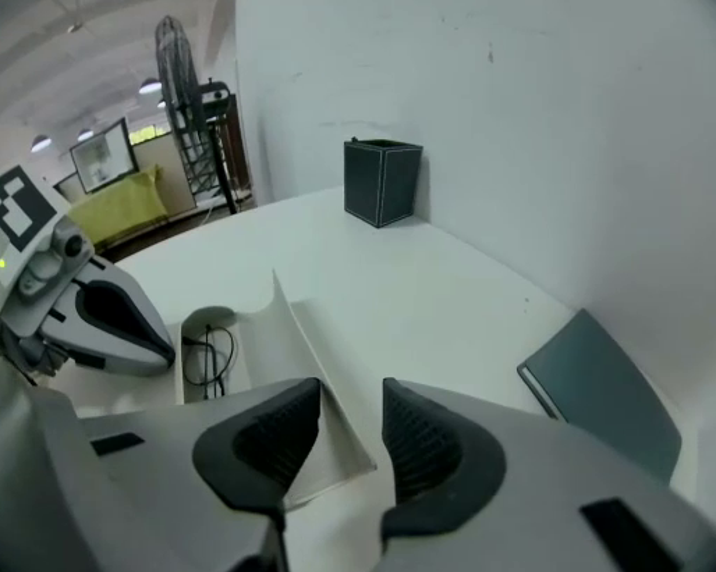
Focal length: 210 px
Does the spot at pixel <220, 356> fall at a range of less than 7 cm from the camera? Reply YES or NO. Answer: NO
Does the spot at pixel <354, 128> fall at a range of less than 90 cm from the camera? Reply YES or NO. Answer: YES
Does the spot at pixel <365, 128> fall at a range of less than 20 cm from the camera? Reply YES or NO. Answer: NO
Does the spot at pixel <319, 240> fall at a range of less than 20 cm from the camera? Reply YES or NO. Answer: NO
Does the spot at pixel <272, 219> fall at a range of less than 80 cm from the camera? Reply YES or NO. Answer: YES
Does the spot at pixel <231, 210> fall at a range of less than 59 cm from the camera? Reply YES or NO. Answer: NO
